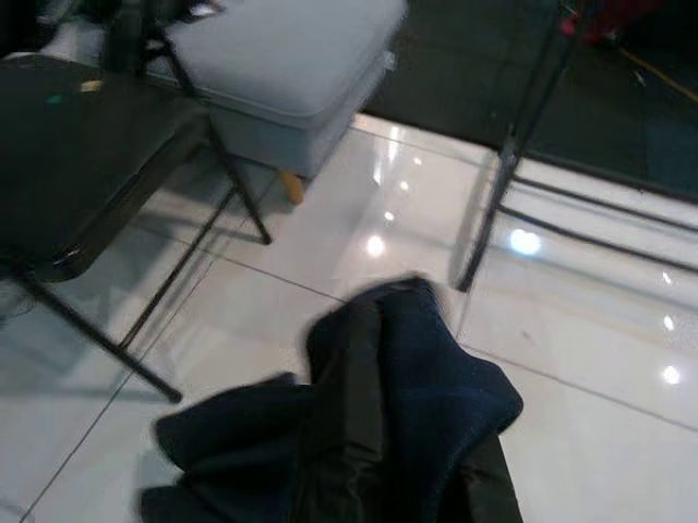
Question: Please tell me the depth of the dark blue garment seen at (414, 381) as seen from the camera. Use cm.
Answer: ~7.9 cm

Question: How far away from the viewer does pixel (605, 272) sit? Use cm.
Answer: ~99.3 cm

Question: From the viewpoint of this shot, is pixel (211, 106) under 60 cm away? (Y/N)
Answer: N

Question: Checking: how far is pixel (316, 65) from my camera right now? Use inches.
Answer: ~32.0 in

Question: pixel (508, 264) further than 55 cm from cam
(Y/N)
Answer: Y

